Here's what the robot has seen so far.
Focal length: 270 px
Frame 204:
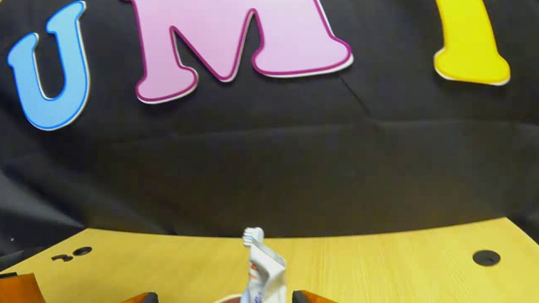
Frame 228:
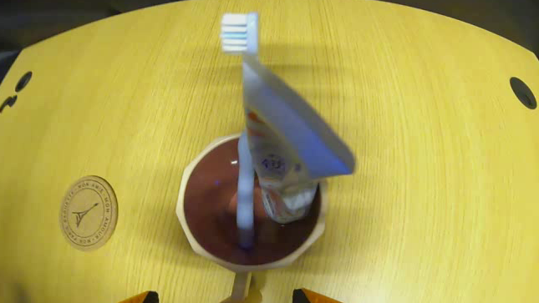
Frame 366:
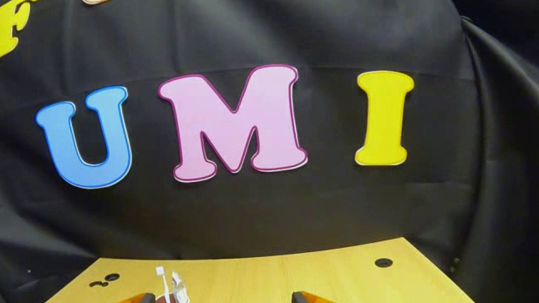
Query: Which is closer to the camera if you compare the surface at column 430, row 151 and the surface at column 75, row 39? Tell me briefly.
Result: Pretty sure it's the surface at column 75, row 39.
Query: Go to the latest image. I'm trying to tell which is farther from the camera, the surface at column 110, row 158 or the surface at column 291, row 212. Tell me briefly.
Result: I'd go with the surface at column 291, row 212.
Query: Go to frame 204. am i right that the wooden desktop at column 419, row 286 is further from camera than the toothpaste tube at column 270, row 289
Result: yep
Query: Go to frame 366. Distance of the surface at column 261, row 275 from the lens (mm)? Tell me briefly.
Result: Estimated at 676 mm.
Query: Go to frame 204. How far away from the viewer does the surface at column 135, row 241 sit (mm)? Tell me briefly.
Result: Looks like 542 mm.
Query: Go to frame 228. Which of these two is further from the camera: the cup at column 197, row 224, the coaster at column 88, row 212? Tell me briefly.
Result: I think the coaster.
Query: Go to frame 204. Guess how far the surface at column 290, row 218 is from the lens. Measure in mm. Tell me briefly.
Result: It's 483 mm away.
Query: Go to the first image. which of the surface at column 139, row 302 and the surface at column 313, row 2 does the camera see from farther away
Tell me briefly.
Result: The surface at column 313, row 2 is more distant.
